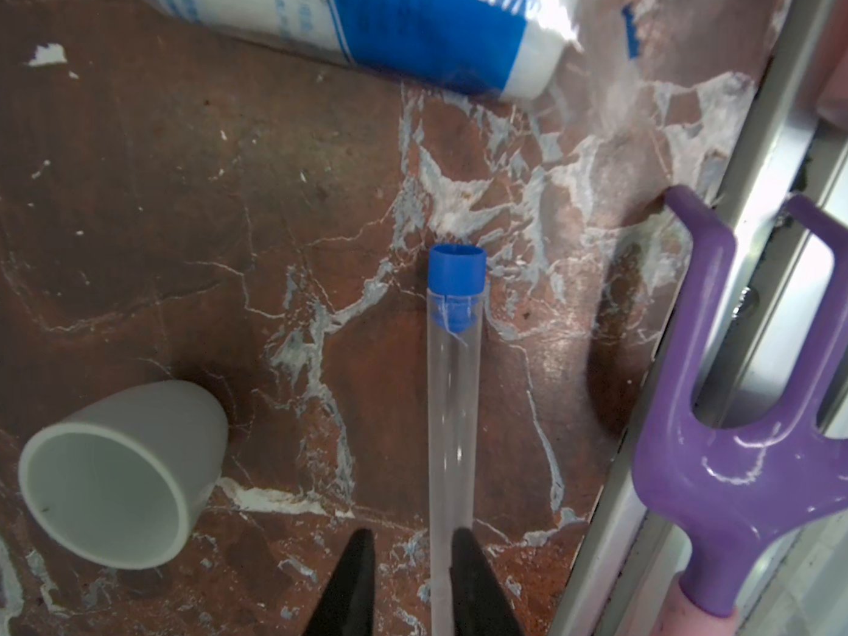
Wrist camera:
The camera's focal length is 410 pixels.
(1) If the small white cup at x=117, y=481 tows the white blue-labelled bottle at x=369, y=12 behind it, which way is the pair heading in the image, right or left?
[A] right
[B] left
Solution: [B] left
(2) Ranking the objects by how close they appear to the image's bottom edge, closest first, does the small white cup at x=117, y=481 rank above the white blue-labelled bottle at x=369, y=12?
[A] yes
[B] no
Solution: [A] yes
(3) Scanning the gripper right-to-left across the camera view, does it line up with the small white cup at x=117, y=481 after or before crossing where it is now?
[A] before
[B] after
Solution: [B] after
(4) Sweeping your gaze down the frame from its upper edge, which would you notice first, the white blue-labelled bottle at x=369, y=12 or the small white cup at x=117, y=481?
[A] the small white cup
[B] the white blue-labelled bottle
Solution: [B] the white blue-labelled bottle
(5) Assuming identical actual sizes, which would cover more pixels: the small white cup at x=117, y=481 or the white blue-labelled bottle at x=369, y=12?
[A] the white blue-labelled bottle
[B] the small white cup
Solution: [A] the white blue-labelled bottle
